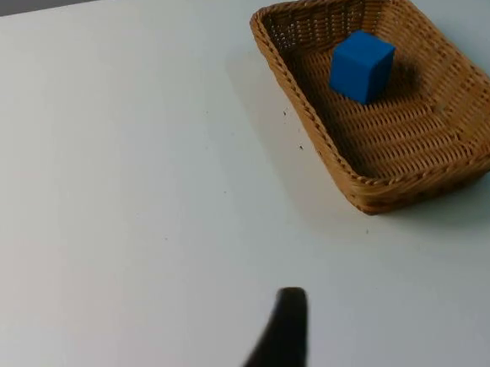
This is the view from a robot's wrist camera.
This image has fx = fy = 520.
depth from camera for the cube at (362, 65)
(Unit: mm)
542 millimeters or so.
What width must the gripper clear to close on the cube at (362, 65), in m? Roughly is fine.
I'd estimate 0.07 meters.
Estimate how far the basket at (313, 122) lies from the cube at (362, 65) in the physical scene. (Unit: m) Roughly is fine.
0.11 meters or so.
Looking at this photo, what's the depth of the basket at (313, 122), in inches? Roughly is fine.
19 inches, roughly.
